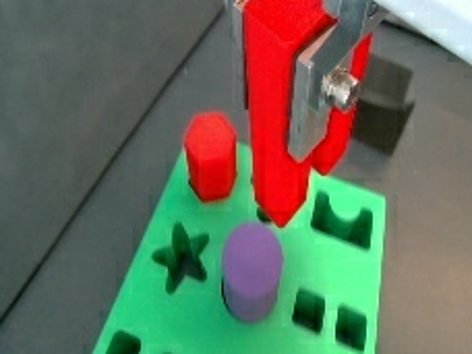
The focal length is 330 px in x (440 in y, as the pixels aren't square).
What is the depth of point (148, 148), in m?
0.432
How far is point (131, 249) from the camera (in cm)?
36.8
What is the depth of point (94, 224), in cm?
37.9
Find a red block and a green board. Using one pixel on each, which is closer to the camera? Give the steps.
Red block: at (210, 137), depth ≈ 31.3 cm
Green board: at (164, 338), depth ≈ 28.0 cm
Depths: 28.0 < 31.3
Answer: green board
